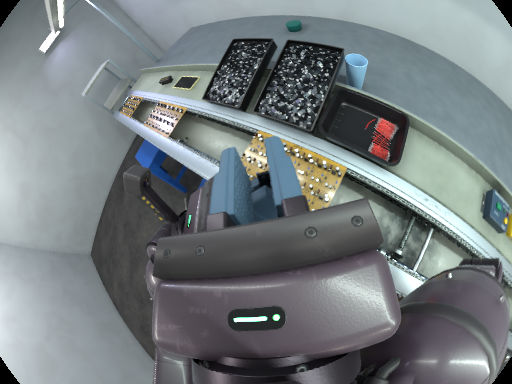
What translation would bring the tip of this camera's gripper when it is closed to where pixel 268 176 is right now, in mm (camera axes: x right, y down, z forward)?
(9, 9, 15)

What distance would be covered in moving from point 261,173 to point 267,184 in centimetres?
1.1

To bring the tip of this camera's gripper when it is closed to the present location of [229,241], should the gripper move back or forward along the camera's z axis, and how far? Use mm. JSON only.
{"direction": "back", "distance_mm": 62}

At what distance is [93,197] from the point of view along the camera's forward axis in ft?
6.235

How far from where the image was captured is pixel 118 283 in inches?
65.24

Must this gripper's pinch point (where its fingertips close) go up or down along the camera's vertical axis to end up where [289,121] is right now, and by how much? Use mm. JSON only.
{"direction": "up", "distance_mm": 167}

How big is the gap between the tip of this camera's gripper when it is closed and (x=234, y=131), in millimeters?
560

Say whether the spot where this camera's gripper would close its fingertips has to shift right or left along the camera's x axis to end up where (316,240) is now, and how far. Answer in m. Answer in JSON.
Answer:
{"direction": "right", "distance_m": 0.020}

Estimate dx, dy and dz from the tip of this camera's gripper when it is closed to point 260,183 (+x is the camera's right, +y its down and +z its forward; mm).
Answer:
(3, 14, 18)

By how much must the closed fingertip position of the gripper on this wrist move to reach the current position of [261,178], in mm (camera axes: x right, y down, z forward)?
(4, 10, 17)

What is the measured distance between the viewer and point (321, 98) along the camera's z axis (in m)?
0.418

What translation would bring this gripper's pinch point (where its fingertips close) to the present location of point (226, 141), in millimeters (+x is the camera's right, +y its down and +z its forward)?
(-108, -163, 517)

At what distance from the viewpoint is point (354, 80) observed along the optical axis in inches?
16.57

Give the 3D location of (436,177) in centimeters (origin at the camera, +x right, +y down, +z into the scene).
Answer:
(47.6, -3.8, 31.5)

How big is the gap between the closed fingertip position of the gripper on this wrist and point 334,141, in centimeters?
37.3

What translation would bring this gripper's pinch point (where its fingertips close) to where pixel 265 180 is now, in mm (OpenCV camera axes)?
(7, 12, 18)

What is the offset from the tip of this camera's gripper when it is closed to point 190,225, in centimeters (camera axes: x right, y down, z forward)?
(-7.0, 5.7, 5.5)

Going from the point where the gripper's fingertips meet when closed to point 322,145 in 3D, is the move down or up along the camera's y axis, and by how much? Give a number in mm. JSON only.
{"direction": "up", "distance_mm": 98}
